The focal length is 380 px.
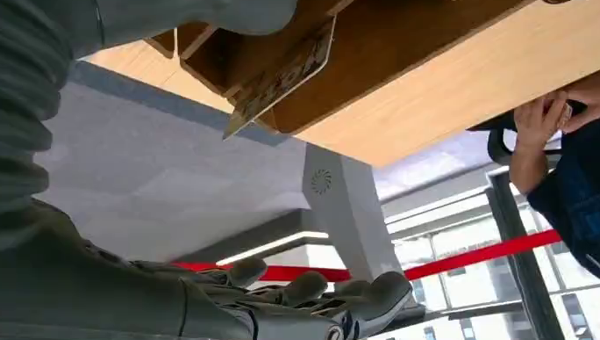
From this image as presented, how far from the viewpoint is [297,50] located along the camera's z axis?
0.515ft

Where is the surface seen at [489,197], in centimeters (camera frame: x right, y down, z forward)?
(162.0, 23.4, 321.2)

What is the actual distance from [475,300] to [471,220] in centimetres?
69.1

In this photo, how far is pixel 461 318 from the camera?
3184 millimetres

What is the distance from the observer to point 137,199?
2.534 meters

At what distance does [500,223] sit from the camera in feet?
10.287

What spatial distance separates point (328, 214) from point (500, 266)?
98.42 inches

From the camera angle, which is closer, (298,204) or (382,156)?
(382,156)

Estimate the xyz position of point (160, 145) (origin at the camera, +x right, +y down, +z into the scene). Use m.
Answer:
(-0.726, -0.127, 1.998)

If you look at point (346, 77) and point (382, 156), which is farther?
point (382, 156)

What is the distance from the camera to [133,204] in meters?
2.599

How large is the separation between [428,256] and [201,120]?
100.06 inches

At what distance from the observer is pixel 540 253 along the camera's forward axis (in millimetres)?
3103

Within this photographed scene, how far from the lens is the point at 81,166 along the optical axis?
2.038m

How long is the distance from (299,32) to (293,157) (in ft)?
7.258

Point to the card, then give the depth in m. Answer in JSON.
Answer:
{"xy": [282, 77], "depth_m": 0.150}

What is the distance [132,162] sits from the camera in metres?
2.108

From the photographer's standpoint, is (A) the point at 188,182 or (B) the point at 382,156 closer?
(B) the point at 382,156
